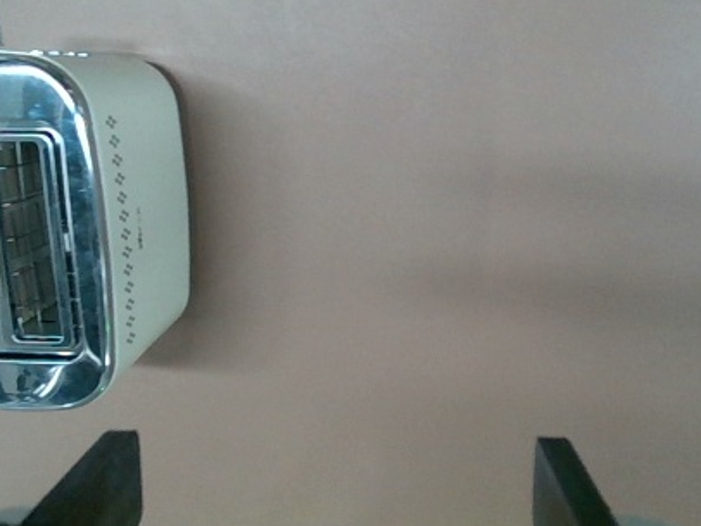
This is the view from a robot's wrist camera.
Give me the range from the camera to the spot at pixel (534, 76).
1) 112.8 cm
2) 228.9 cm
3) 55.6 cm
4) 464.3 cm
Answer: 3
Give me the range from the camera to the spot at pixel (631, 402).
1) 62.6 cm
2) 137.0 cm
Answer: 1
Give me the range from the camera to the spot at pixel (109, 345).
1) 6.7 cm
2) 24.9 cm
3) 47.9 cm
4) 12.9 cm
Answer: 3
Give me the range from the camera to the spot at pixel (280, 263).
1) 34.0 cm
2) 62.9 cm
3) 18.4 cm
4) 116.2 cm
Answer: 2
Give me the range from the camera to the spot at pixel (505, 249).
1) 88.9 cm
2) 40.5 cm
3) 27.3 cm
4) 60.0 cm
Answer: 4
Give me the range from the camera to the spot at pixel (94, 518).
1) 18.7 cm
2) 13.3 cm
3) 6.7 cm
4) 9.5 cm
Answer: 2
